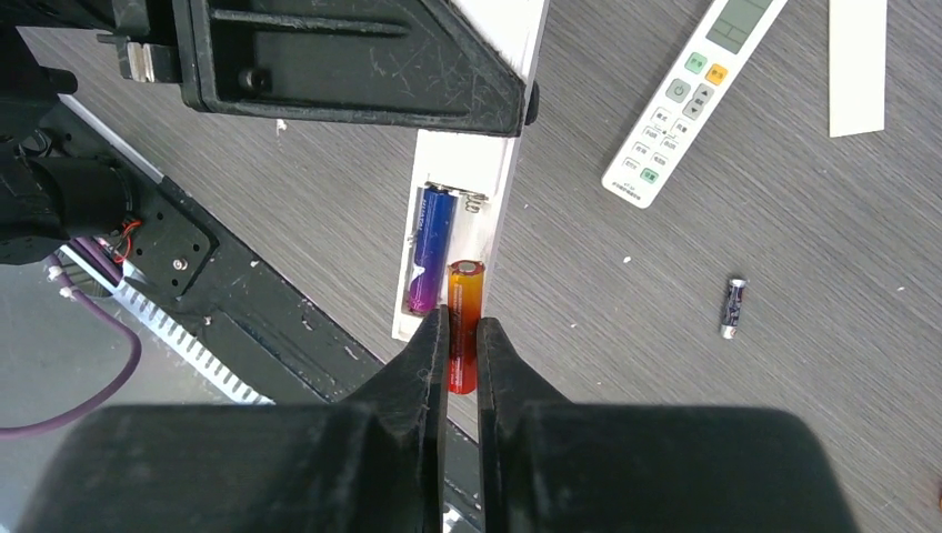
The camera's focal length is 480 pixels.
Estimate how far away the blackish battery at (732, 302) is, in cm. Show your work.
Real span ≈ 4.4 cm
Edges: (726, 339), (737, 278)
Apparent span = sqrt((737 - 726)^2 + (339 - 278)^2) = 62 px
Distance = focal length * real span / apparent span = 480 * 4.4 / 62 = 34.1 cm
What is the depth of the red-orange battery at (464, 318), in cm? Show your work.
Real span ≈ 3.9 cm
Edges: (462, 394), (466, 260)
Apparent span = sqrt((466 - 462)^2 + (394 - 260)^2) = 134 px
Distance = focal length * real span / apparent span = 480 * 3.9 / 134 = 14.0 cm
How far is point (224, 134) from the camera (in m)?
0.375
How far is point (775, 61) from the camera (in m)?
0.295
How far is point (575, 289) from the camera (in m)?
0.351
